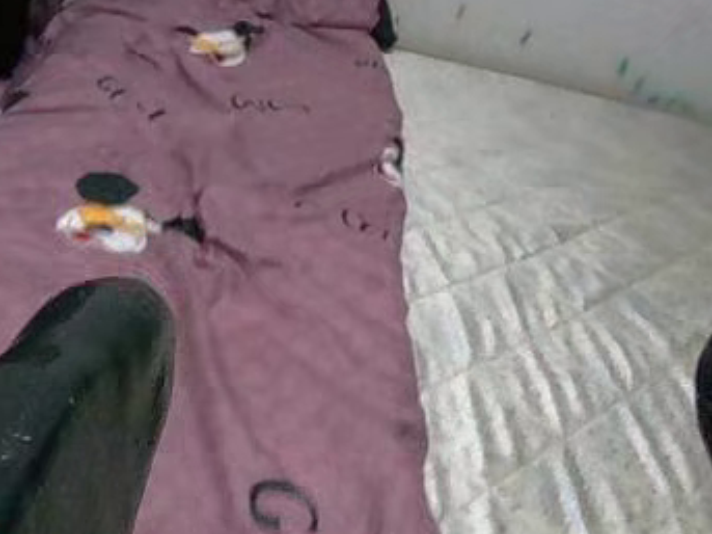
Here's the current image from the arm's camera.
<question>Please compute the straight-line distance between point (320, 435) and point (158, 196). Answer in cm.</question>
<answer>32.9</answer>
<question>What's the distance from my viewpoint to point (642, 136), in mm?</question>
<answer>1323</answer>
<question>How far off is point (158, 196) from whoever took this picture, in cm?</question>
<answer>77.5</answer>
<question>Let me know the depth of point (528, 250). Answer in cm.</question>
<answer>89.1</answer>
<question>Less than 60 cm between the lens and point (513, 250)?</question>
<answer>Nope.</answer>
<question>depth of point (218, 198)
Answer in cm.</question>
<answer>75.9</answer>
